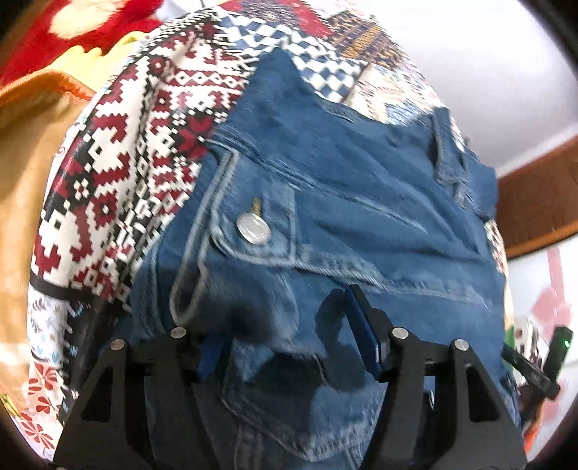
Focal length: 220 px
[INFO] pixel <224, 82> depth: 14 centimetres
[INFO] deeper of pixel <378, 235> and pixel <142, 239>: Pixel <378, 235>
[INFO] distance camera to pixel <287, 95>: 15 centimetres
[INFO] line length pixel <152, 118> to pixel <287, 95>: 10 centimetres
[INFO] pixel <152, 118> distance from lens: 11 centimetres
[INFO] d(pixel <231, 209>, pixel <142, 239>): 6 centimetres
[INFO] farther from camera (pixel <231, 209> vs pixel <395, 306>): Pixel <395, 306>
